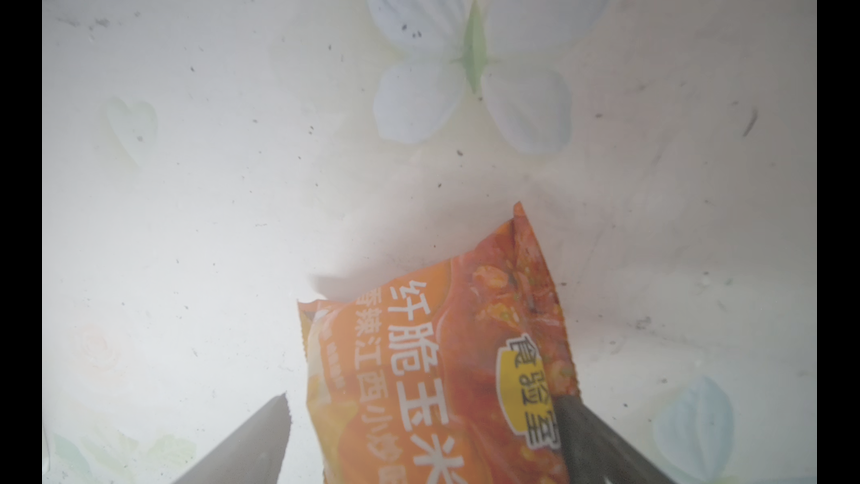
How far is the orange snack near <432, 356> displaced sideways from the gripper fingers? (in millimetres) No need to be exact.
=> 4 mm to the right
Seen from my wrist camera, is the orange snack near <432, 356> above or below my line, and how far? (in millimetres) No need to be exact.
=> 21 mm up
